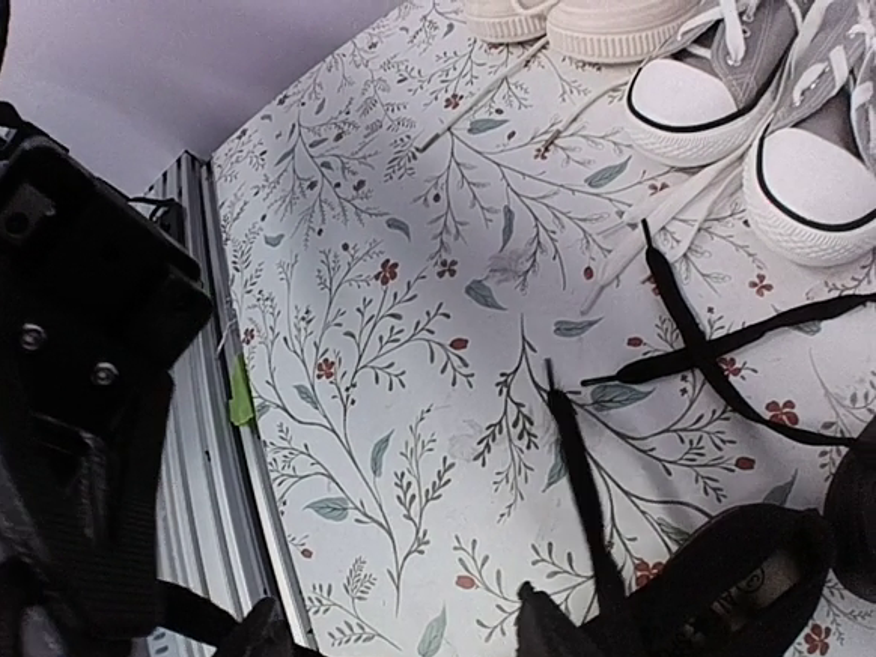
<question>The shoe at (810, 166) would end up on which side, right or left, if the picture were turned through 180°?</question>
<answer>left</answer>
<question>If this photo were cropped to just its right half, would most of the shoe at (810, 166) survive the crop?</question>
<answer>yes</answer>
